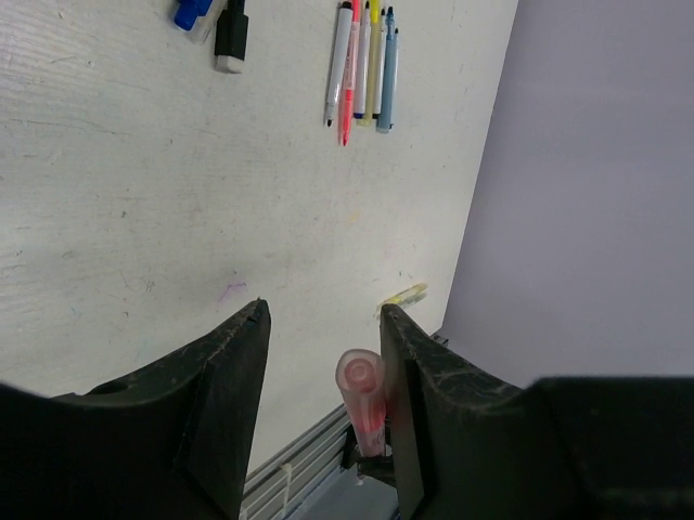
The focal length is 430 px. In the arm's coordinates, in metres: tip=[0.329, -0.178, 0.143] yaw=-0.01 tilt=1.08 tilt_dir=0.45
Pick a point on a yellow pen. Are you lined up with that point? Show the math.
Yellow pen: pixel (374, 51)
Where the gripper would land if it went straight down: (105, 236)
Gap right in the picture ≈ 0.248 m
Gap up in the picture ≈ 0.077 m
Picture right, in the arm's axes = (cos(yaw), sin(yaw)) = (cos(-0.01), sin(-0.01)) = (1.000, -0.010)
Picture up, in the arm's axes = (-sin(yaw), cos(yaw)) = (0.010, 1.000)
Move = gap right × picture right + gap up × picture up = 0.248 × (1.000, -0.010) + 0.077 × (0.010, 1.000) = (0.249, 0.075) m
New position = tip + move = (0.329, -0.178) + (0.249, 0.075) = (0.578, -0.103) m
Distance to move = √(0.249² + 0.075²) = 0.260 m
Lined up (within 0.02 m)? 0.260 ≥ 0.02, so no
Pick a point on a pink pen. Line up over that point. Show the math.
Pink pen: pixel (350, 65)
Where the gripper would land if it went straight down: (105, 236)
Gap right in the picture ≈ 0.213 m
Gap up in the picture ≈ 0.068 m
Picture right, in the arm's axes = (cos(yaw), sin(yaw)) = (cos(-0.01), sin(-0.01)) = (1.000, -0.010)
Picture up, in the arm's axes = (-sin(yaw), cos(yaw)) = (0.010, 1.000)
Move = gap right × picture right + gap up × picture up = 0.213 × (1.000, -0.010) + 0.068 × (0.010, 1.000) = (0.214, 0.066) m
New position = tip + move = (0.329, -0.178) + (0.214, 0.066) = (0.543, -0.112) m
Distance to move = √(0.214² + 0.066²) = 0.224 m
Lined up before the move (within 0.02 m)? 0.224 ≥ 0.02, so no
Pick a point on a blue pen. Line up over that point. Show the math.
Blue pen: pixel (384, 124)
Where the gripper would land if it went straight down: (105, 236)
Gap right in the picture ≈ 0.275 m
Gap up in the picture ≈ 0.015 m
Picture right, in the arm's axes = (cos(yaw), sin(yaw)) = (cos(-0.01), sin(-0.01)) = (1.000, -0.010)
Picture up, in the arm's axes = (-sin(yaw), cos(yaw)) = (0.010, 1.000)
Move = gap right × picture right + gap up × picture up = 0.275 × (1.000, -0.010) + 0.015 × (0.010, 1.000) = (0.275, 0.012) m
New position = tip + move = (0.329, -0.178) + (0.275, 0.012) = (0.604, -0.166) m
Distance to move = √(0.275² + 0.012²) = 0.275 m
Lined up before the move (within 0.02 m)? 0.275 ≥ 0.02, so no
